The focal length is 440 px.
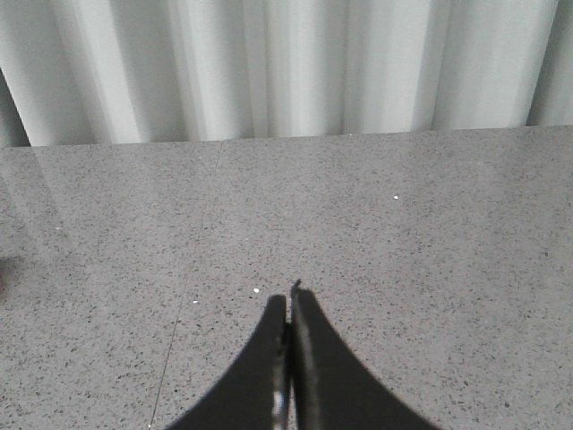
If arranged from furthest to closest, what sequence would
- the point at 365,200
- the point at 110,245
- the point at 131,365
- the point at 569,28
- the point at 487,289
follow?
the point at 569,28 > the point at 365,200 > the point at 110,245 > the point at 487,289 > the point at 131,365

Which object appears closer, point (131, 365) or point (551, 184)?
point (131, 365)

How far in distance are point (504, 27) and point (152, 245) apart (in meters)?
0.527

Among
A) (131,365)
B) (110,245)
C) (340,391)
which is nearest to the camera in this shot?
(340,391)

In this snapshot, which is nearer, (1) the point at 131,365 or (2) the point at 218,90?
(1) the point at 131,365

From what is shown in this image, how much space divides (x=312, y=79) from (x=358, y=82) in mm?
74

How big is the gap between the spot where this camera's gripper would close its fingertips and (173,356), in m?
0.254

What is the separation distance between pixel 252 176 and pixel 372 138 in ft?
0.633

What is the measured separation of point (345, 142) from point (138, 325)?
38.1 cm

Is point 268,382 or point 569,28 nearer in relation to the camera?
point 268,382

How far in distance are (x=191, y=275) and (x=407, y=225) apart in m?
0.227

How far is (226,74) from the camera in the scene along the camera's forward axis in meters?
0.606

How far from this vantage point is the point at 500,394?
0.306m

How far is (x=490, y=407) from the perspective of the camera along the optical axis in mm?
298

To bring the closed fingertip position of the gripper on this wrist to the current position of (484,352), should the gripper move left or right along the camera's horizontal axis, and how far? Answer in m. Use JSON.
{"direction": "right", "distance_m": 0.148}

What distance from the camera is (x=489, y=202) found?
1.618 ft

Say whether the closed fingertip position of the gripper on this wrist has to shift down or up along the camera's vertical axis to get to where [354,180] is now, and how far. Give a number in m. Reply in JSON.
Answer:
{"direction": "up", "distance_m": 0.062}

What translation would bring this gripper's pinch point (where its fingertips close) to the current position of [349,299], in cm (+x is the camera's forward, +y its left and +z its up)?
(26.4, -5.4, -5.0)

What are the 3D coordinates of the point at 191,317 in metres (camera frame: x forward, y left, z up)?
(0.371, 0.077, -0.095)

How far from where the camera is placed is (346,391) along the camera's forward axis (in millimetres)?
70

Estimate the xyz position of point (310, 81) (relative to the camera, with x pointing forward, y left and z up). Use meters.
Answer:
(0.615, -0.037, 0.171)

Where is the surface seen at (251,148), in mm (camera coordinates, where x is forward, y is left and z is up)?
(622, 46, 80)

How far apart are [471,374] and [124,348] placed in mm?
261

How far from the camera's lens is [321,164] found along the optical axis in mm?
576

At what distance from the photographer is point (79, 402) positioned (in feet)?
1.021

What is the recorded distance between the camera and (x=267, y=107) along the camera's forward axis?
2.146ft

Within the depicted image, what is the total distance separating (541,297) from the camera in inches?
14.78
